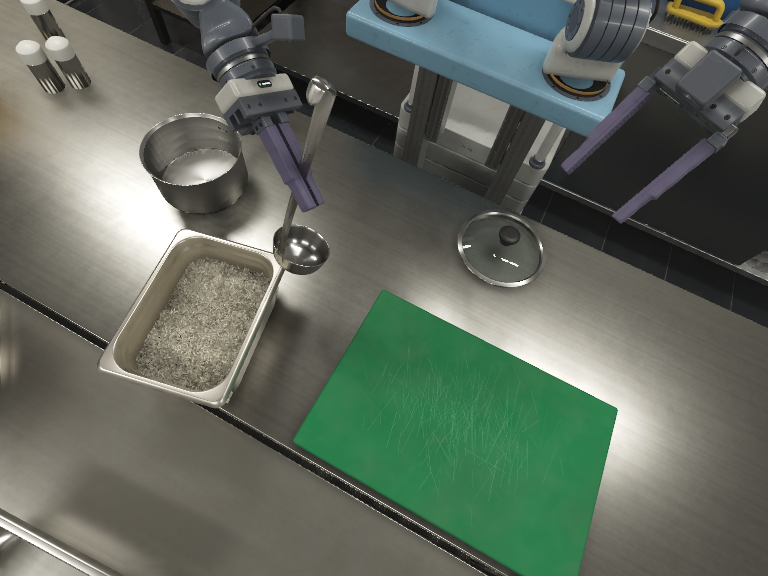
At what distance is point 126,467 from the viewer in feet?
2.109

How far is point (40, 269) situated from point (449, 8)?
0.916m

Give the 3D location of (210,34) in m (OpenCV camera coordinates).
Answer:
(-0.177, -0.259, 0.434)

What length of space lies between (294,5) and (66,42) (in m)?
1.733

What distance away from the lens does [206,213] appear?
81.9 cm

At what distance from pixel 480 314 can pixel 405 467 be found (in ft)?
0.987

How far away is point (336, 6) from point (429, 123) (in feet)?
5.029

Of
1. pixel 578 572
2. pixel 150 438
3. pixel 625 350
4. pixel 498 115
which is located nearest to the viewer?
pixel 578 572

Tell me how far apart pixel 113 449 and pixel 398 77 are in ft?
6.505

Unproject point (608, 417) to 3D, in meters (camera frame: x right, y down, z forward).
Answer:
(0.372, 0.214, 0.704)

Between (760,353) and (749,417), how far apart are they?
13.9 cm

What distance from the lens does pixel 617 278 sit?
2.784 ft

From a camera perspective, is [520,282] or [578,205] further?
[578,205]

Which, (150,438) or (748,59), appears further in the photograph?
(150,438)

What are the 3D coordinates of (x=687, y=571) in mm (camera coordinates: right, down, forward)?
(446, 417, 625)

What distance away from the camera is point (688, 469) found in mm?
692

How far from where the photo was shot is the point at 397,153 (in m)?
1.560

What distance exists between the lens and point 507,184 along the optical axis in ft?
4.221

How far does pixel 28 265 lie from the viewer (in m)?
0.742

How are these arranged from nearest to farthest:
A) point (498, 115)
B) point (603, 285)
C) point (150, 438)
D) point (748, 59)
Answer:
1. point (748, 59)
2. point (150, 438)
3. point (603, 285)
4. point (498, 115)

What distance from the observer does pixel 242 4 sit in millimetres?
2188

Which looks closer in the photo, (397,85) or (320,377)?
(320,377)

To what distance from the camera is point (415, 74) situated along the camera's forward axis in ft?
4.206
